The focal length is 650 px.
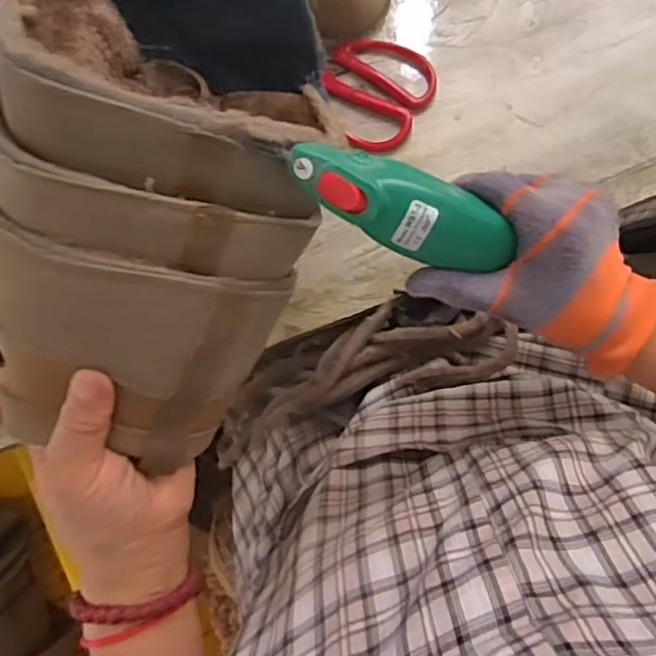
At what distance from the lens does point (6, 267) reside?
0.976 ft

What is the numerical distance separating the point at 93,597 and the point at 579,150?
475mm

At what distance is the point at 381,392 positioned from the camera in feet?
1.71

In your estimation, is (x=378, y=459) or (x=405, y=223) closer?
(x=405, y=223)

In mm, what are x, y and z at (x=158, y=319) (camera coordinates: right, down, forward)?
(-75, -6, 319)

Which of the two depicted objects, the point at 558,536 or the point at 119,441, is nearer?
the point at 558,536

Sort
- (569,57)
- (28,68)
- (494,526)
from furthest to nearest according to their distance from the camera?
(569,57) > (494,526) > (28,68)

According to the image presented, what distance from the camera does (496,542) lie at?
0.932 feet

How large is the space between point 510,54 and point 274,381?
14.10 inches

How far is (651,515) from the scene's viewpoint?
284 millimetres

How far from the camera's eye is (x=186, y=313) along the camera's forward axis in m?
0.32

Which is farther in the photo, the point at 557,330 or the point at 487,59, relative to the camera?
the point at 487,59

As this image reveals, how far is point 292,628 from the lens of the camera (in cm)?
31.3

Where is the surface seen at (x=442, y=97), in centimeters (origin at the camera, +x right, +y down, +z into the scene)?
(10.4, -20.6, 55.4)

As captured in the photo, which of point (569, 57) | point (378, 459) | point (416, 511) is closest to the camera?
point (416, 511)

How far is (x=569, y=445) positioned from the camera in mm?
343

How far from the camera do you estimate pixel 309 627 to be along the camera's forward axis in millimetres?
306

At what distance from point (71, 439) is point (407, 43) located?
436mm

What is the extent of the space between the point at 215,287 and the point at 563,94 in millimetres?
389

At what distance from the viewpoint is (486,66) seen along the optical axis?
0.56 metres

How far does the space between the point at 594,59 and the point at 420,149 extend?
0.18 metres

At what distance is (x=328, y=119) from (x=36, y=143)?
0.17 metres

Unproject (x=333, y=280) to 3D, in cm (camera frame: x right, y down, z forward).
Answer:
(0.9, -4.1, 53.7)
